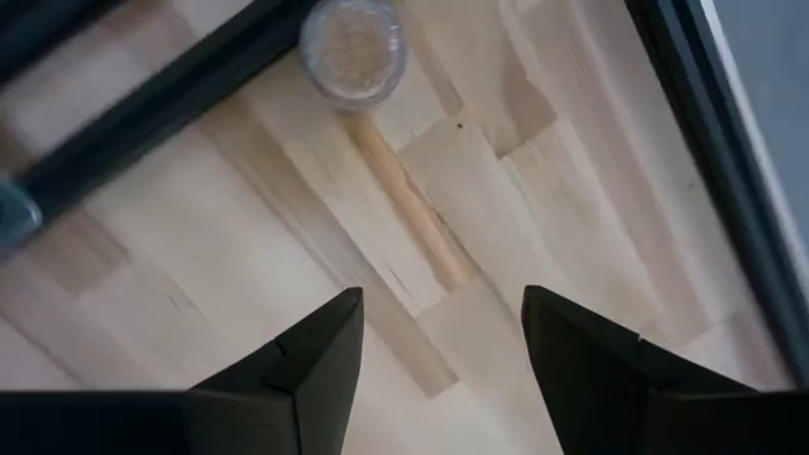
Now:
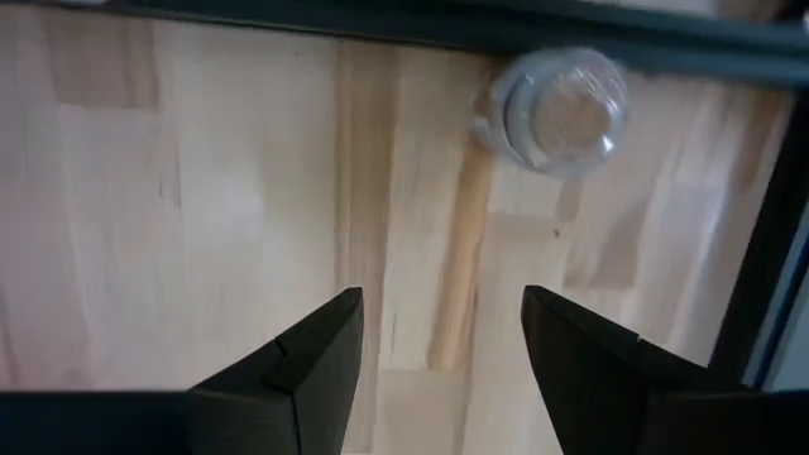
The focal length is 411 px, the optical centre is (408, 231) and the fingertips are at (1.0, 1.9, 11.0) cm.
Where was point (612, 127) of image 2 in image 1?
[384, 36]
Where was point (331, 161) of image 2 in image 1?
[257, 199]
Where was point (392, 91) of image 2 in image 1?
[258, 123]
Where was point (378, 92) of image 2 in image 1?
[250, 132]
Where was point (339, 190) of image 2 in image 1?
[276, 212]
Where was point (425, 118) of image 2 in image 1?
[296, 122]
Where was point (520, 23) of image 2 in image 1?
[289, 11]
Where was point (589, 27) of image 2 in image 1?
out of view
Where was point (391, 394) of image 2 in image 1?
[436, 329]
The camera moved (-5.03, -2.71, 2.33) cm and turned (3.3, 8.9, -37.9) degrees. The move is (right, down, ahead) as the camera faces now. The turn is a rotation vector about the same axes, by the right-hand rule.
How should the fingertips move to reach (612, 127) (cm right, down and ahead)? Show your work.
Same point in image 1: (384, 36)
Lens distortion: small
Corrected for the turn = (384, 36) rotated by (-3.3, -8.9, 37.9) degrees = (440, 69)
Parallax in x = 440 - 612 = -172 px
Pixels from centre = 440 - 408 = 32 px
Depth = (focal length * move right - pixels from centre * move ahead) / parallax = (411 * (-5.03) - 32 * 2.33) / (-172) = (-2067.33 - 74.56) / (-172) = -2141.89 / (-172) = 12.5 cm
Right of the camera = (x - centre x) * depth / focal length = (612 - 408) * 12.5 / 411 = 6.2 cm
Down from the camera = (y - centre y) * depth / focal length = (127 - 231) * 12.5 / 411 = -3.2 cm
From the fingertips = (right, down, depth) - fingertips = (6.2, -3.2, 12.5) - (1.0, 1.9, 11.0) = (5.2, -5.1, 1.5) cm
Between the fingers? no
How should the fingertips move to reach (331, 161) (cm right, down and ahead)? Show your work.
Same point in image 1: (257, 199)
Lens distortion: small
Corrected for the turn = (257, 199) rotated by (-3.3, -8.9, 37.9) degrees = (235, 108)
Parallax in x = 235 - 331 = -96 px
Pixels from centre = 235 - 408 = -173 px
Depth = (focal length * move right - pixels from centre * move ahead) / parallax = (411 * (-5.03) - (-173) * 2.33) / (-96) = (-2067.33 - (-403.09)) / (-96) = -1664.24 / (-96) = 17.3 cm
Right of the camera = (x - centre x) * depth / focal length = (331 - 408) * 17.3 / 411 = -3.2 cm
Down from the camera = (y - centre y) * depth / focal length = (161 - 231) * 17.3 / 411 = -2.9 cm
From the fingertips = (right, down, depth) - fingertips = (-3.2, -2.9, 17.3) - (1.0, 1.9, 11.0) = (-4.2, -4.8, 6.3) cm
Between the fingers? no
